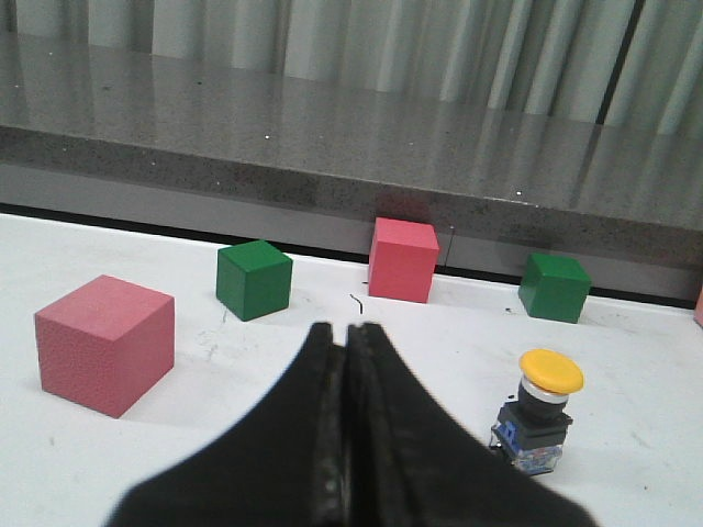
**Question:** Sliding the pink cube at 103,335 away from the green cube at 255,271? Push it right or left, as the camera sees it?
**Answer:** left

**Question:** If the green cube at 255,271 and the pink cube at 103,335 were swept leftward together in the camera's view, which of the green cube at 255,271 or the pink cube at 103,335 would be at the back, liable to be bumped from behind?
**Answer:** the green cube

